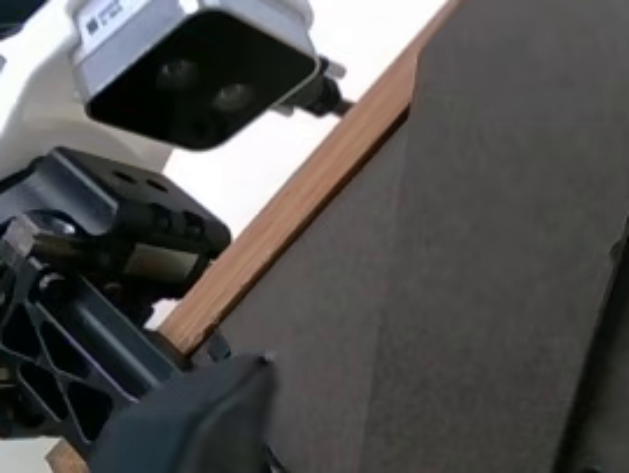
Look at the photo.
What's the distance from my viewpoint to the surface at x=292, y=332 (cm)? Leave out the unit. Answer: 19.1
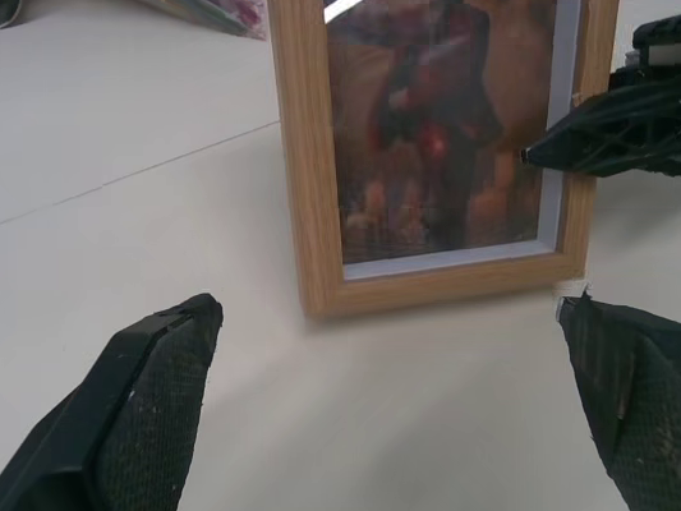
What's the distance from my viewpoint to the surface at x=521, y=245 (cm)? Leave out the unit. Answer: 23.0
